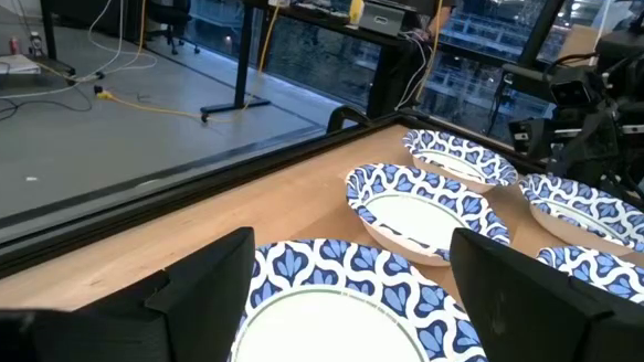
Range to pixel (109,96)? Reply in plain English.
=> It's 9.3 ft away.
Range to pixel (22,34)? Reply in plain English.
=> It's 10.1 ft away.
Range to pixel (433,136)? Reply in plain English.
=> It's 2.1 ft away.
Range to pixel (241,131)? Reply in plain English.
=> It's 9.3 ft away.
